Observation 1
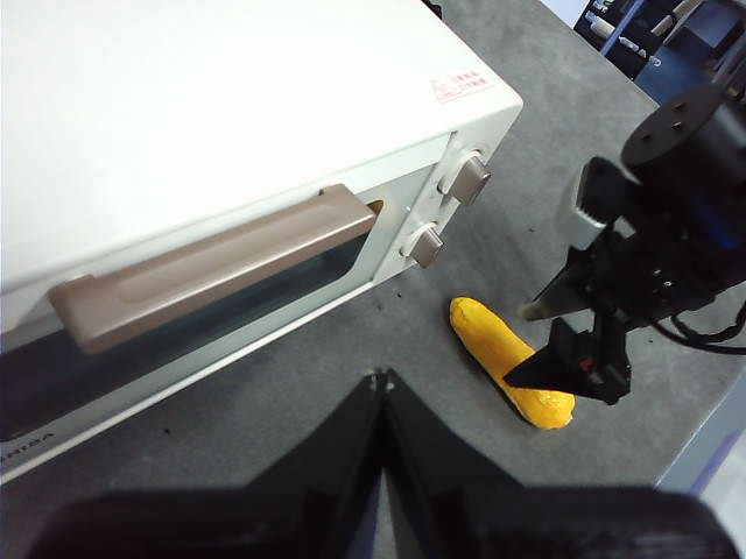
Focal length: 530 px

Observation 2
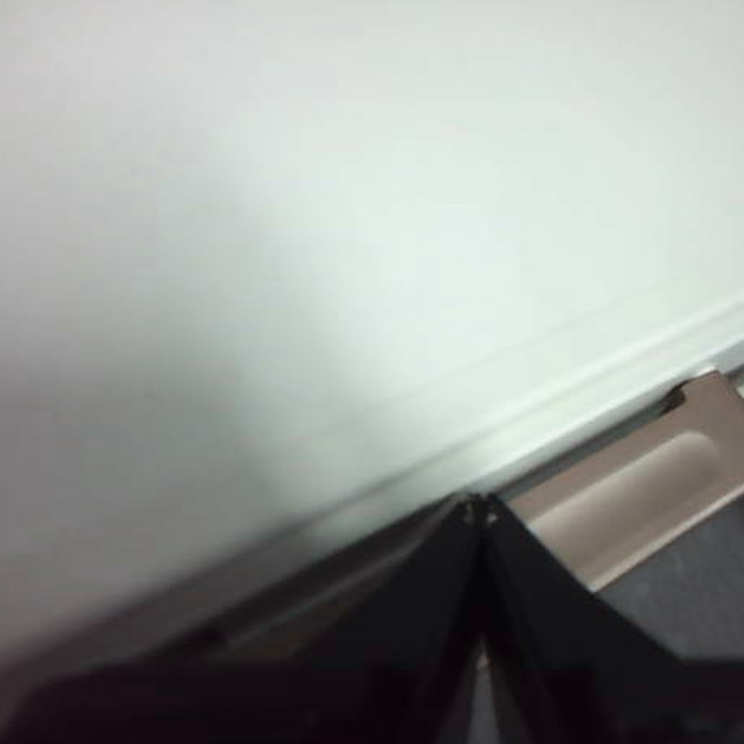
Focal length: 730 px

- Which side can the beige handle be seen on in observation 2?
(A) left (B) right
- B
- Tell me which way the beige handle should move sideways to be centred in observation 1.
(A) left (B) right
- B
